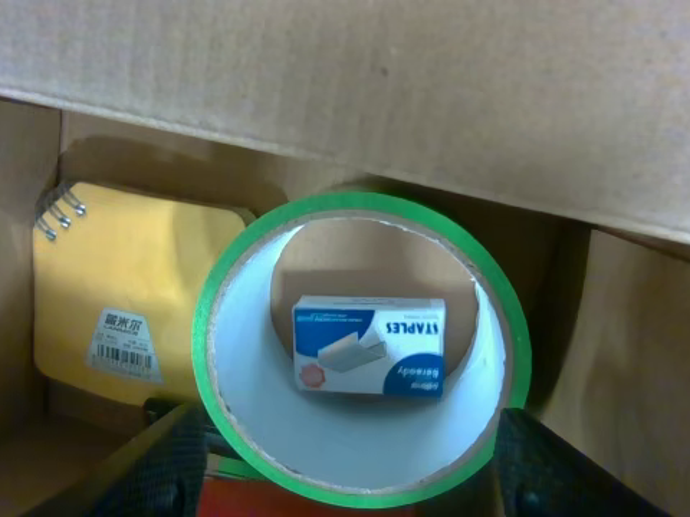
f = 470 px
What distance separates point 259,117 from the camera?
~6.4 cm.

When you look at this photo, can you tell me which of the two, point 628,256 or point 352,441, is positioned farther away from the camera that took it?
Point 352,441.

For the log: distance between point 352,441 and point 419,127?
~11.5 cm.

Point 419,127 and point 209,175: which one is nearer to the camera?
Point 419,127.

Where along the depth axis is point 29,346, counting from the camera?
~17.8 cm.

